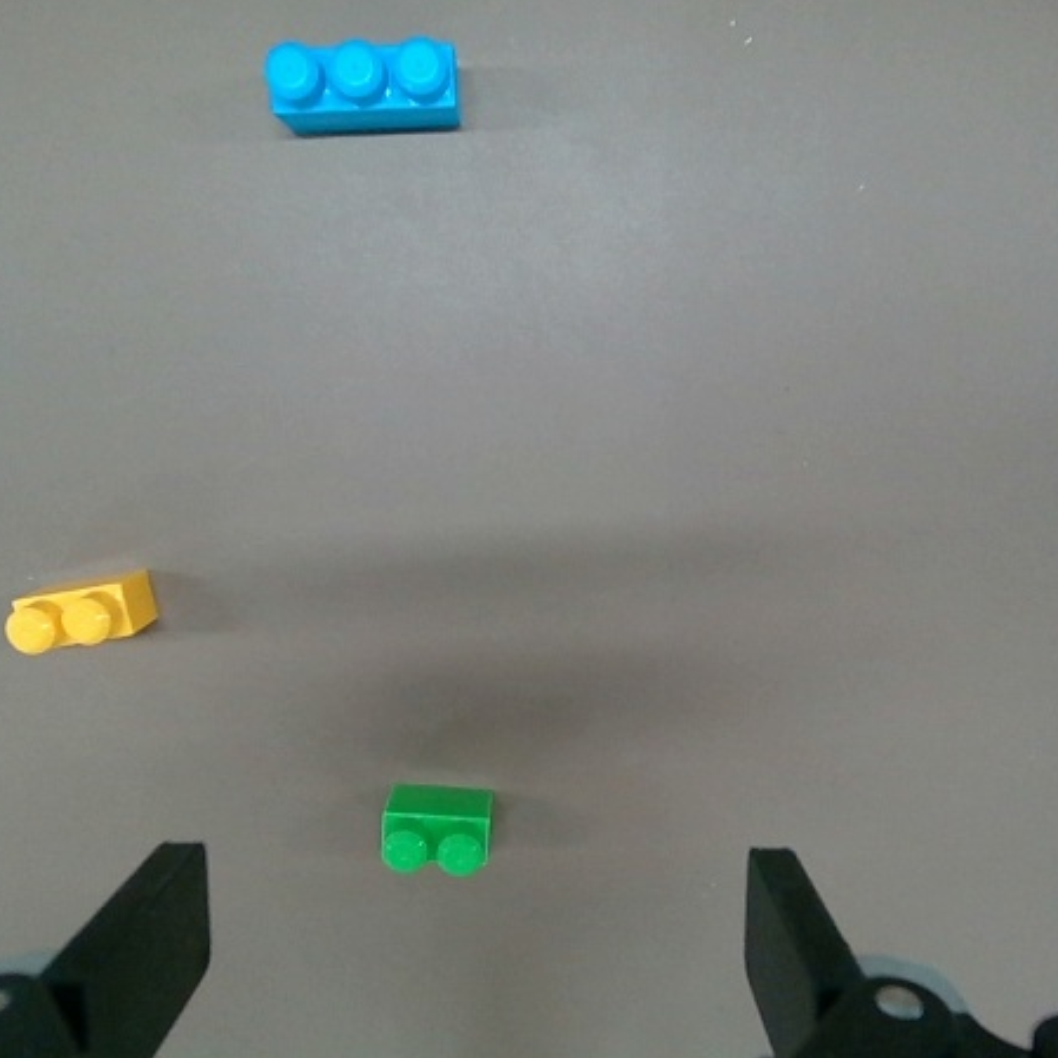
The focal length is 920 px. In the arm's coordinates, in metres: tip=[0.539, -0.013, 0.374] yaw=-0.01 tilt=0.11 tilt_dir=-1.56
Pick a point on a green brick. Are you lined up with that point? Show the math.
Green brick: pixel (430, 823)
Going straight down, the gripper lands at: (520, 496)
Gap right in the picture ≈ -0.056 m
Gap up in the picture ≈ -0.184 m
Picture right, in the arm's axes = (cos(yaw), sin(yaw)) = (cos(-0.01), sin(-0.01)) = (1.000, -0.010)
Picture up, in the arm's axes = (-sin(yaw), cos(yaw)) = (0.010, 1.000)
Move = gap right × picture right + gap up × picture up = -0.056 × (1.000, -0.010) + (-0.184) × (0.010, 1.000) = (-0.058, -0.183) m
New position = tip + move = (0.539, -0.013) + (-0.058, -0.183) = (0.481, -0.196) m
Length of the move = √((-0.058)² + (-0.183)²) = 0.192 m
Lined up (within 0.02 m)? 0.192 ≥ 0.02, so no
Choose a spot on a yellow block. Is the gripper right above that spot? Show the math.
Yellow block: pixel (95, 611)
Going straight down, the gripper lands at: (520, 496)
Gap right in the picture ≈ -0.231 m
Gap up in the picture ≈ -0.047 m
Picture right, in the arm's axes = (cos(yaw), sin(yaw)) = (cos(-0.01), sin(-0.01)) = (1.000, -0.010)
Picture up, in the arm's axes = (-sin(yaw), cos(yaw)) = (0.010, 1.000)
Move = gap right × picture right + gap up × picture up = -0.231 × (1.000, -0.010) + (-0.047) × (0.010, 1.000) = (-0.231, -0.045) m
New position = tip + move = (0.539, -0.013) + (-0.231, -0.045) = (0.308, -0.058) m
Length of the move = √((-0.231)² + (-0.045)²) = 0.235 m
Lined up (within 0.02 m)? 0.235 ≥ 0.02, so no
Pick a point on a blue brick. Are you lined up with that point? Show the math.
Blue brick: pixel (352, 88)
Going straight down, the gripper lands at: (520, 496)
Gap right in the picture ≈ -0.077 m
Gap up in the picture ≈ 0.216 m
Picture right, in the arm's axes = (cos(yaw), sin(yaw)) = (cos(-0.01), sin(-0.01)) = (1.000, -0.010)
Picture up, in the arm's axes = (-sin(yaw), cos(yaw)) = (0.010, 1.000)
Move = gap right × picture right + gap up × picture up = -0.077 × (1.000, -0.010) + 0.216 × (0.010, 1.000) = (-0.075, 0.217) m
New position = tip + move = (0.539, -0.013) + (-0.075, 0.217) = (0.464, 0.204) m
Length of the move = √((-0.075)² + 0.217²) = 0.230 m
Lined up (within 0.02 m)? 0.230 ≥ 0.02, so no
